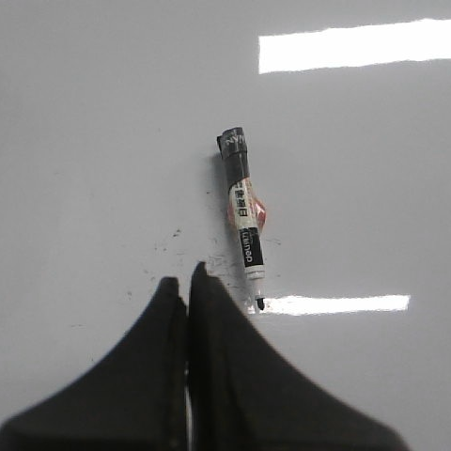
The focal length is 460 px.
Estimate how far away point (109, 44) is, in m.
0.413
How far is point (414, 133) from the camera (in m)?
0.375
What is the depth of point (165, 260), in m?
0.358
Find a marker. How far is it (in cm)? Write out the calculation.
Position in the image: (246, 213)
Endpoints: (224, 131), (264, 276)
Size in pixels = sqrt((264 - 224)^2 + (276 - 131)^2) = 150 px
Real size: about 11.3 cm
Depth = focal length * real size / size in pixels = 460 * 11.3 / 150 = 34.7 cm
